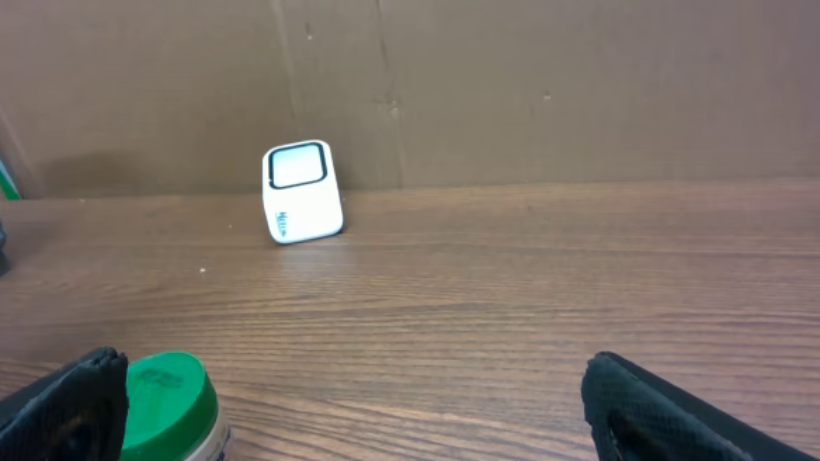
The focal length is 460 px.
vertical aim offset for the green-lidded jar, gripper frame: 4.9 inches down.
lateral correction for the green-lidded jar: Left.
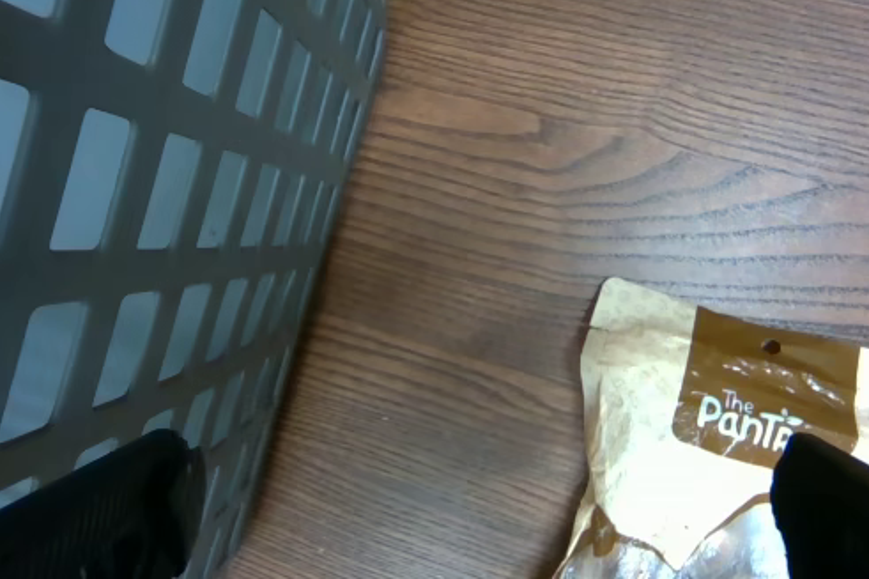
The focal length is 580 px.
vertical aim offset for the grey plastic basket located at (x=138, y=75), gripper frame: 2.1 inches up.
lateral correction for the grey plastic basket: Left.
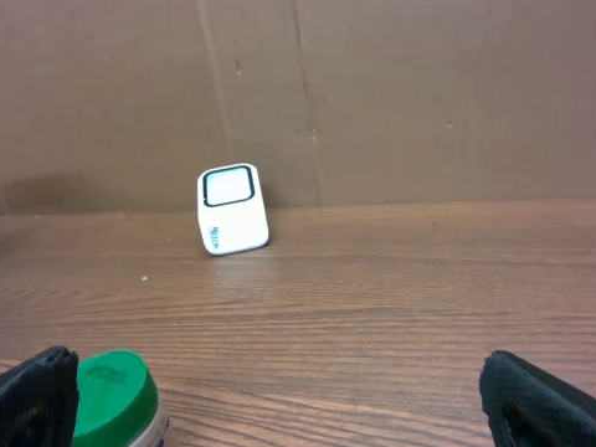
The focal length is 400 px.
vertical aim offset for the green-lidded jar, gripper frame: 4.8 inches down.
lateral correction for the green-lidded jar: Left.
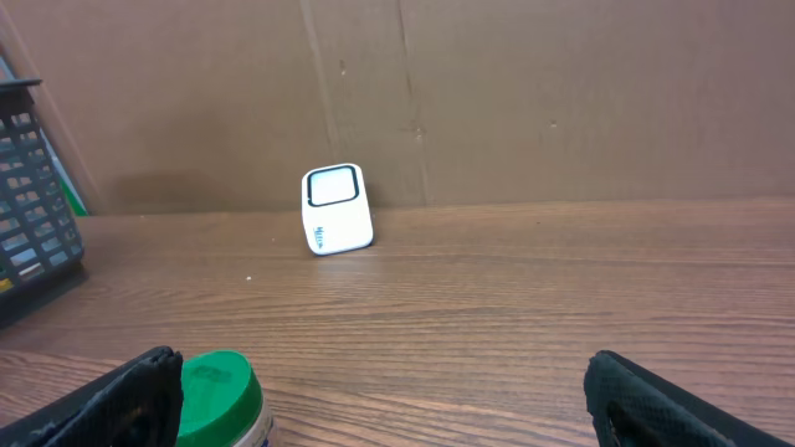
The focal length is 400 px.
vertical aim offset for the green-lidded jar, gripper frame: 4.8 inches down.
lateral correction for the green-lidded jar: Left.
